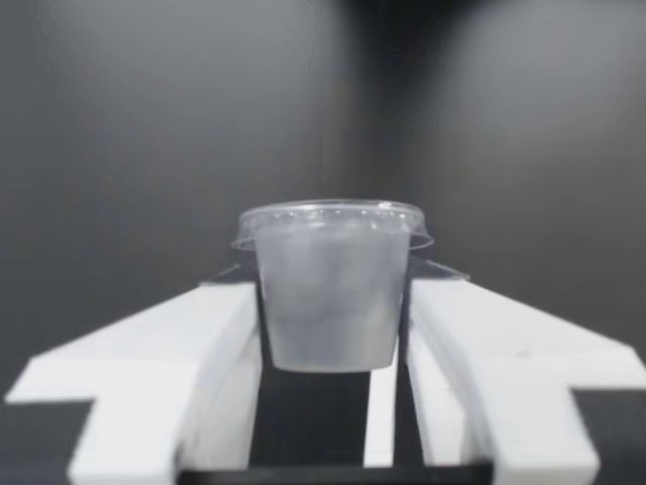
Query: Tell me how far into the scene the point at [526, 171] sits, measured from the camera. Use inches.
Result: 9.8 in
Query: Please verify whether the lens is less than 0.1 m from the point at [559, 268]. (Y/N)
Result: N
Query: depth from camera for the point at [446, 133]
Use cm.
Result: 25.4 cm
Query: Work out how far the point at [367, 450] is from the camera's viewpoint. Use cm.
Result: 21.1 cm
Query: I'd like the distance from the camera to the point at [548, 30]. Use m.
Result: 0.259 m
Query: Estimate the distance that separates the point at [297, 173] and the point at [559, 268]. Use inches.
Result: 4.3 in
